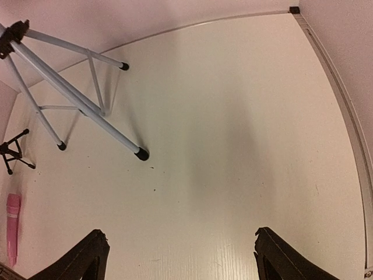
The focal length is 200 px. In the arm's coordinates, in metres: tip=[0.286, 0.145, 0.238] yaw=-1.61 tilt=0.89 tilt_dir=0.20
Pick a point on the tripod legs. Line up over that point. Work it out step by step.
Tripod legs: pixel (76, 100)
Going straight down, the gripper lands at: (223, 225)
Gap right in the picture ≈ -0.189 m
Gap up in the picture ≈ 0.179 m
Picture right, in the arm's axes = (cos(yaw), sin(yaw)) = (cos(-1.61), sin(-1.61)) = (-0.039, -0.999)
Picture up, in the arm's axes = (-sin(yaw), cos(yaw)) = (0.999, -0.039)
Move = gap right × picture right + gap up × picture up = -0.189 × (-0.039, -0.999) + 0.179 × (0.999, -0.039) = (0.186, 0.182) m
New position = tip + move = (0.286, 0.145) + (0.186, 0.182) = (0.472, 0.327) m
Length of the move = √(0.186² + 0.182²) = 0.260 m
Lined up before the move (within 0.02 m)? 0.260 ≥ 0.02, so no
